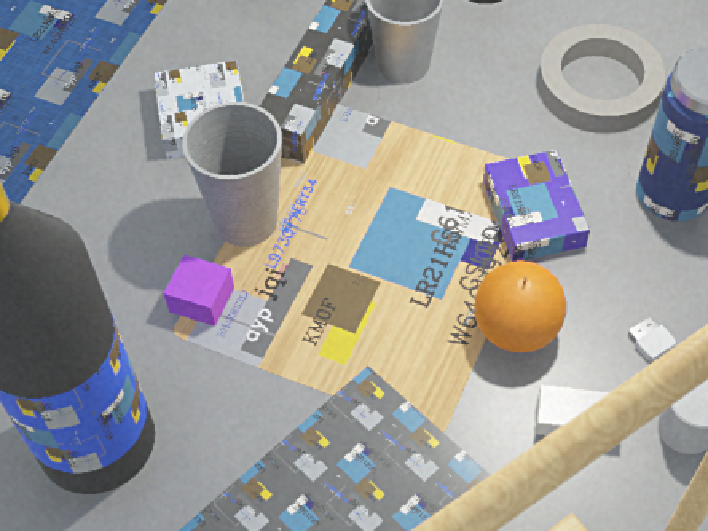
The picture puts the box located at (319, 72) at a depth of 103 cm.
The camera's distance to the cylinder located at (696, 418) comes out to 83 cm.
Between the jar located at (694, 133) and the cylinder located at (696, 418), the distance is 22 cm.
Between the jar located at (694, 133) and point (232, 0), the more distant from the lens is point (232, 0).
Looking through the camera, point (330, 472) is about 85 cm away.
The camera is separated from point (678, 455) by 87 cm.
